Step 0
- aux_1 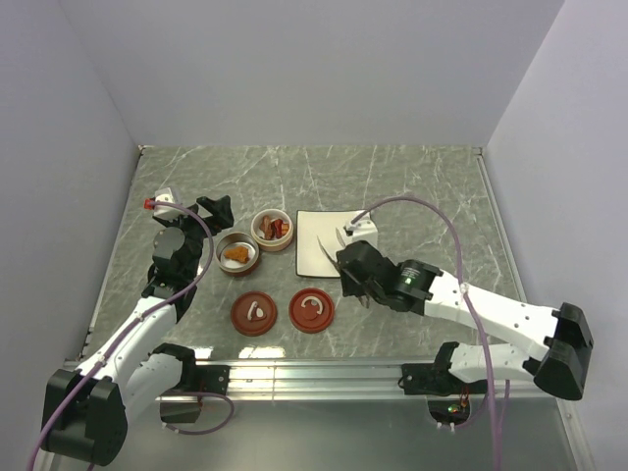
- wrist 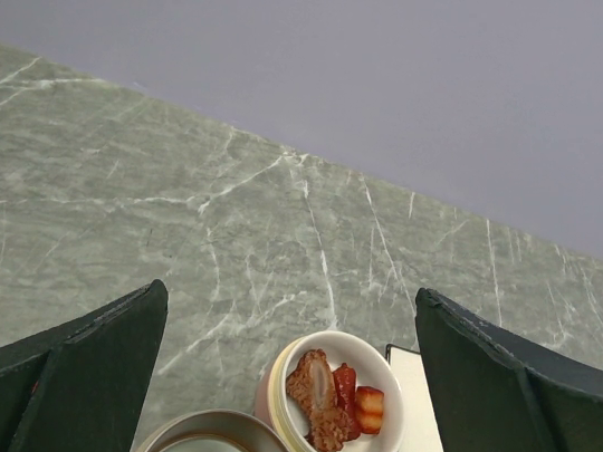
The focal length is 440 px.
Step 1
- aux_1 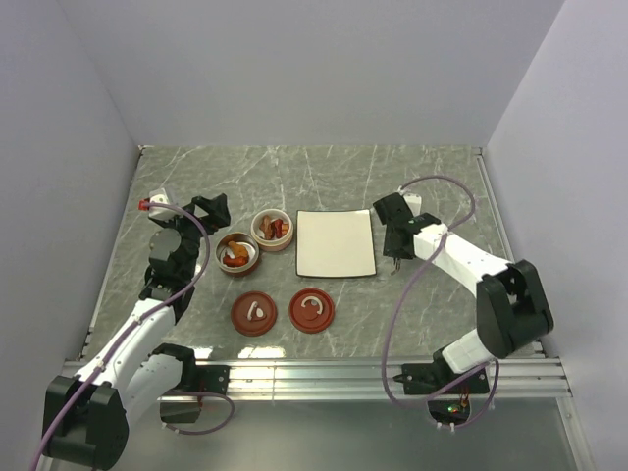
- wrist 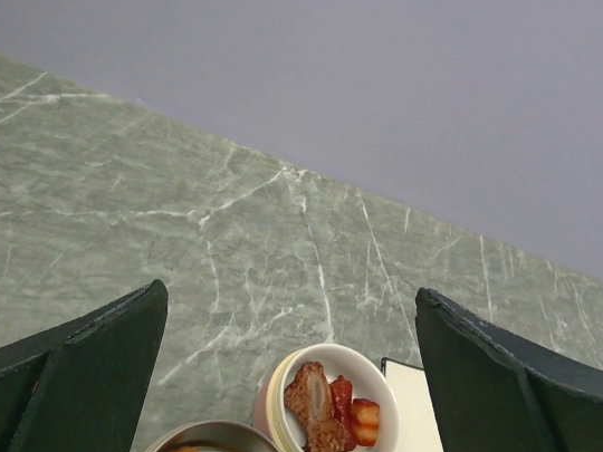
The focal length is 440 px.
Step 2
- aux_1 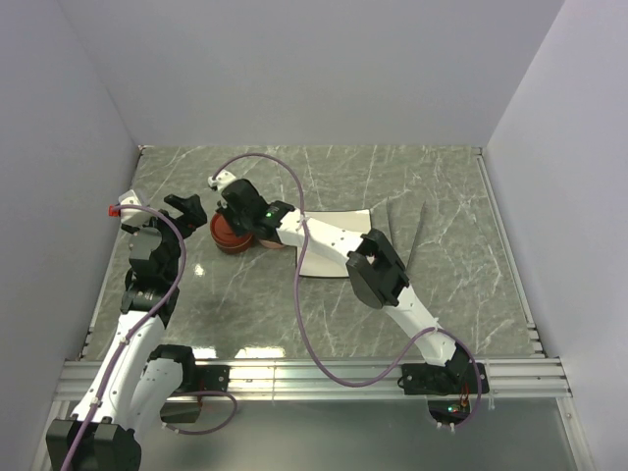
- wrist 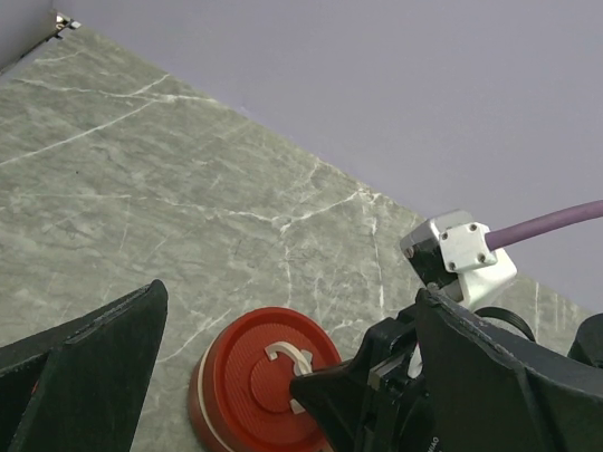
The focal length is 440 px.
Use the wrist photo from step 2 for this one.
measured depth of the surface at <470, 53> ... 19.9 in
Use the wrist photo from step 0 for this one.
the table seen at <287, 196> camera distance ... 20.8 in
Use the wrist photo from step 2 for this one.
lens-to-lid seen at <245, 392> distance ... 12.3 in
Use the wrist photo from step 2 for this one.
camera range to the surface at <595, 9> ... 17.8 in
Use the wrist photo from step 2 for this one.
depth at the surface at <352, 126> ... 23.4 in
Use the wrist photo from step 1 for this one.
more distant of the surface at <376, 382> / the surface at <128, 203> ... the surface at <128, 203>
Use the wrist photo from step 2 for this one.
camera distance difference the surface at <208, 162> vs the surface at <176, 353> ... 5.8 in
